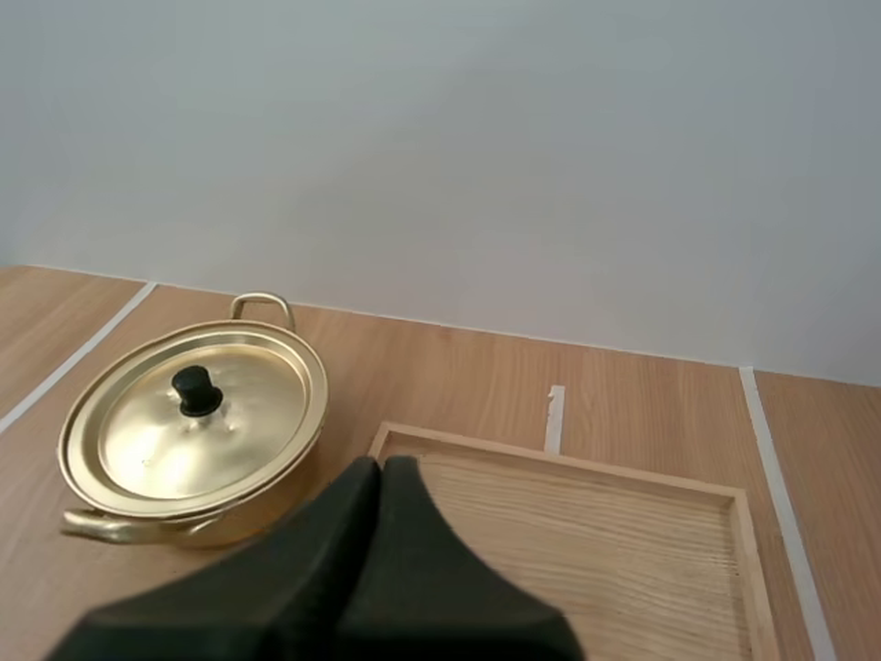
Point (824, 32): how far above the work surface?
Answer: 27 cm.
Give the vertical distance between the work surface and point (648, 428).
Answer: 0 cm.
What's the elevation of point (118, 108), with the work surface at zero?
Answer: 19 cm.
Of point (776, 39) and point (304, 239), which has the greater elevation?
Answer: Point (776, 39).
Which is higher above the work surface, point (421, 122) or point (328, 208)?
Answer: Point (421, 122).
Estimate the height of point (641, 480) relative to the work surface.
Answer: 2 cm.
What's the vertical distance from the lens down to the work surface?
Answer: 34 cm.
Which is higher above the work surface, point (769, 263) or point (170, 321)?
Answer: Point (769, 263).
